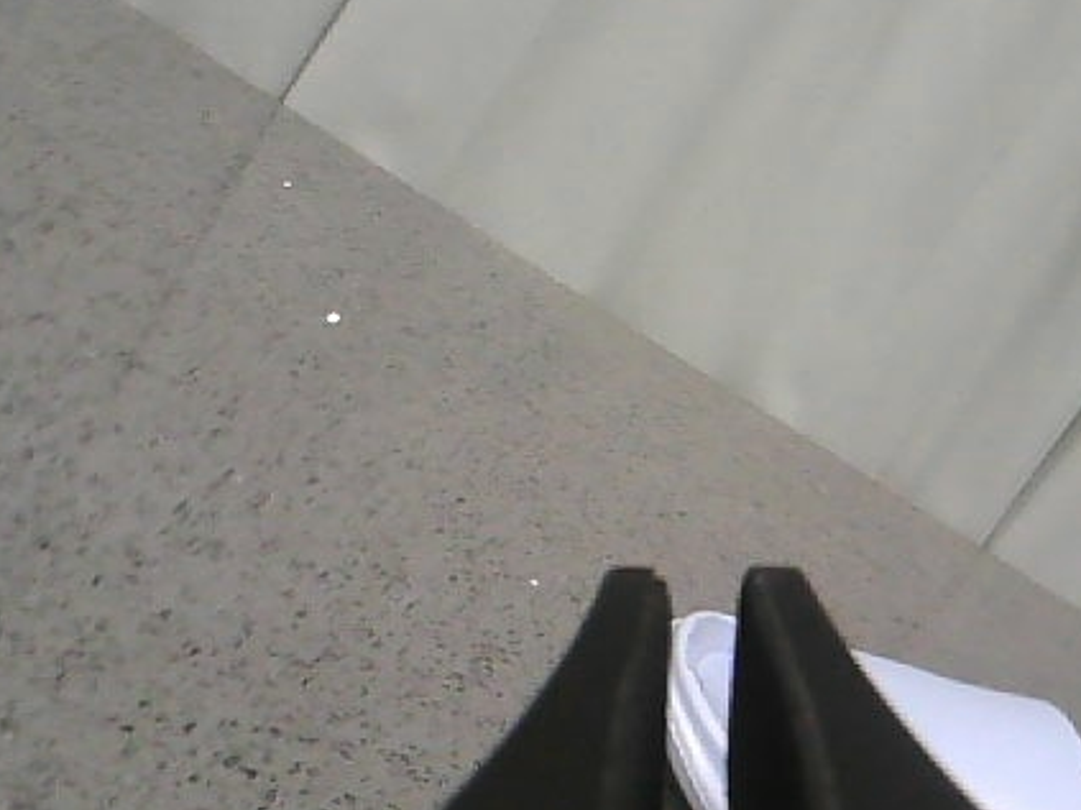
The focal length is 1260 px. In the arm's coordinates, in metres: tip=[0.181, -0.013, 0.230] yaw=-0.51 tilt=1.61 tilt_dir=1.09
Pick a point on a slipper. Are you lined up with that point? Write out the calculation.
Slipper: pixel (1010, 752)
Going straight down, the gripper lands: below the picture
Offset right in the picture ≈ 0.157 m
Offset up in the picture ≈ 0.185 m
Picture right, in the arm's axes = (cos(yaw), sin(yaw)) = (cos(-0.51), sin(-0.51)) = (0.873, -0.488)
Picture up, in the arm's axes = (-sin(yaw), cos(yaw)) = (0.488, 0.873)
Move = offset right * picture right + offset up * picture up = 0.157 * (0.873, -0.488) + 0.185 * (0.488, 0.873) = (0.227, 0.085) m
New position = tip + move = (0.181, -0.013) + (0.227, 0.085) = (0.408, 0.072) m
Length of the move = sqrt(0.227^2 + 0.085^2) = 0.242 m
Lined up (within 0.02 m)? 0.242 >= 0.02, so no
